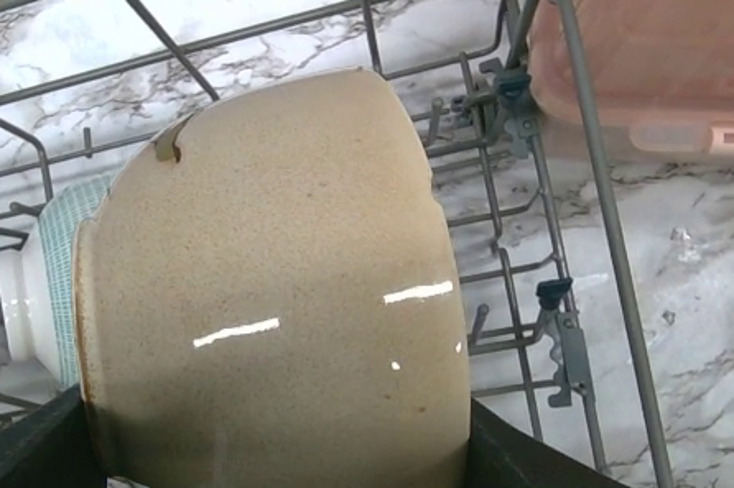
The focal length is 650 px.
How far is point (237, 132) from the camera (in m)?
0.11
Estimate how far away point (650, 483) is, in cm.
34.0
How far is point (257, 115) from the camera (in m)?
0.11
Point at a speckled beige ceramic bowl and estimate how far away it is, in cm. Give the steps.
Location: (270, 322)
Edge pixels: (80, 347), (461, 305)
Size in pixels = √((461 - 80)² + (347 - 305)²) = 383 px
Physical size ≈ 6.2 cm
Depth = focal length × physical size / size in pixels = 650 × 6.2 / 383 = 10.5 cm
